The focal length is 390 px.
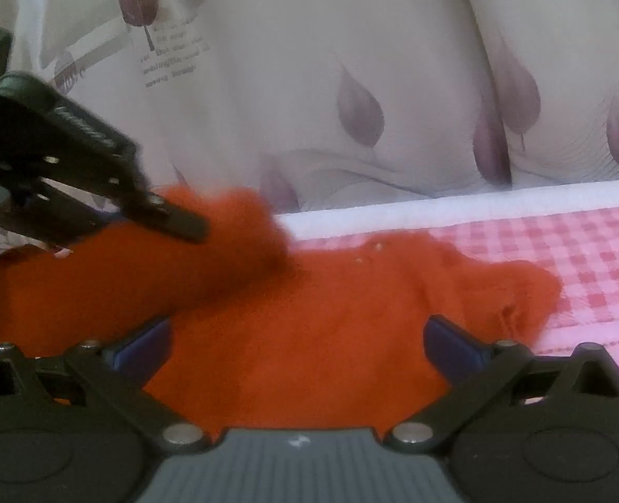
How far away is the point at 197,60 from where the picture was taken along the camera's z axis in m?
0.444

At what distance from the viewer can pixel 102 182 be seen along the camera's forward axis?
0.171 m

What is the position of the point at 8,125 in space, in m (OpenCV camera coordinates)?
(-0.132, -0.053, 0.126)

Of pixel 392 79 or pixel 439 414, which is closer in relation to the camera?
pixel 439 414

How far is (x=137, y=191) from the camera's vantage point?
0.600 ft

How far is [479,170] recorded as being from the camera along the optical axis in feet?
1.302

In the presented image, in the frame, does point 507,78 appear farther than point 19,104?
Yes

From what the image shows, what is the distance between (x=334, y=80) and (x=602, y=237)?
0.321 metres

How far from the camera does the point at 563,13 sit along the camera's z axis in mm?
263

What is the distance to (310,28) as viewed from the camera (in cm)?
38.6

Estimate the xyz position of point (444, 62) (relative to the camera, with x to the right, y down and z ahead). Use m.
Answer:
(0.143, -0.195, 0.355)

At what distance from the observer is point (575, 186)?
1.110 ft

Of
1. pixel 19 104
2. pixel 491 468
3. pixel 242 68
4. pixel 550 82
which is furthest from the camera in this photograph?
pixel 242 68

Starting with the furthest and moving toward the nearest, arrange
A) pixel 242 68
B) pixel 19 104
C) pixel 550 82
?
pixel 242 68, pixel 550 82, pixel 19 104

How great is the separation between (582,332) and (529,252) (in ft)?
0.329

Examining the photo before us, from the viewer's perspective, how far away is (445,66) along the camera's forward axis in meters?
0.357

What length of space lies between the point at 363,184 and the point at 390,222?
8.5cm

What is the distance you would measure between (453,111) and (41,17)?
71.5 centimetres

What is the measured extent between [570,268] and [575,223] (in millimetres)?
76

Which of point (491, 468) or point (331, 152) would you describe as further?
point (331, 152)

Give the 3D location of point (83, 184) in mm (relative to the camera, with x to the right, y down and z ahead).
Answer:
(-113, -32, 170)

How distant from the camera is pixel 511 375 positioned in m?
0.073

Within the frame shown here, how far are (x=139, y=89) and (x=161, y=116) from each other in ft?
0.217
